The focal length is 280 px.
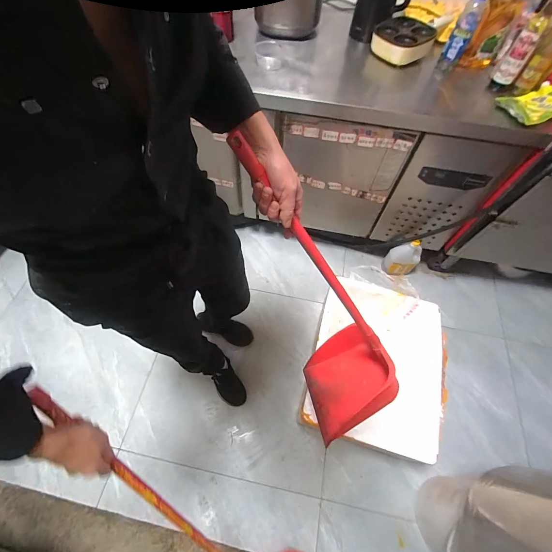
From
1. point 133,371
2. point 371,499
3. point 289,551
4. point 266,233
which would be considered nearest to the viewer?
point 289,551

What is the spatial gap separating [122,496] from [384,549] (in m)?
0.967

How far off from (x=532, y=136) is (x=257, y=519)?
1.612 metres

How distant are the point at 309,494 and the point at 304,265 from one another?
1.026 m

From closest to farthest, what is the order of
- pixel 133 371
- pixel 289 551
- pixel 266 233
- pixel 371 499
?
1. pixel 289 551
2. pixel 371 499
3. pixel 133 371
4. pixel 266 233

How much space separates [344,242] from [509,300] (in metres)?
0.885

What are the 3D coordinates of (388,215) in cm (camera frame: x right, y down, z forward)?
(51.0, -27.2, 131.0)

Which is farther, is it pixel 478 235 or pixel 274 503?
pixel 478 235

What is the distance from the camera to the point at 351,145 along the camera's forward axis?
1050 mm

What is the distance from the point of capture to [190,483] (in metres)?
1.044

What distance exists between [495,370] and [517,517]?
0.783 m

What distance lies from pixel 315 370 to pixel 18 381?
703 millimetres

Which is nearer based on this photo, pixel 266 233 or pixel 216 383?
pixel 216 383

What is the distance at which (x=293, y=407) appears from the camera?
1198 mm

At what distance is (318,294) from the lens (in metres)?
1.469

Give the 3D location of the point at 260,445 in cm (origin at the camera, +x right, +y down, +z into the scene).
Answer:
(-6.7, 68.7, 112.2)

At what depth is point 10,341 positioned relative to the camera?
4.031ft

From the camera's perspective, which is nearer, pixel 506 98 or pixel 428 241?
pixel 506 98

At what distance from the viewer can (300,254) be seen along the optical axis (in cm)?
162.0

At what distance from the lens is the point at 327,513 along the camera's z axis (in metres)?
1.028

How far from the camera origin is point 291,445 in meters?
1.119

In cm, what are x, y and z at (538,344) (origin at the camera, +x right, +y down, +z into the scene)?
(122.9, 32.7, 135.2)

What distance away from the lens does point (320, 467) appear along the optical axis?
3.587ft
